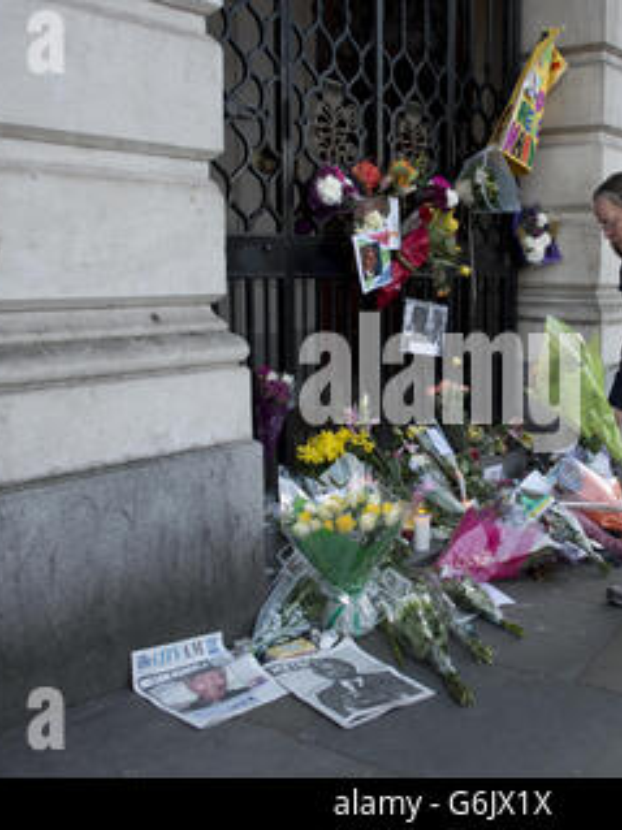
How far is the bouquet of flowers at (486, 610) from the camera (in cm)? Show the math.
Edge pixels: (443, 589), (520, 625)
Actual span ~ 37.5 cm
Span in the image = sqrt((520 - 443)**2 + (625 - 589)**2) = 85 px
Focal length ~ 940 px
Distance from the camera = focal length * actual span / span in the image = 940 * 37.5 / 85 = 414.7 cm
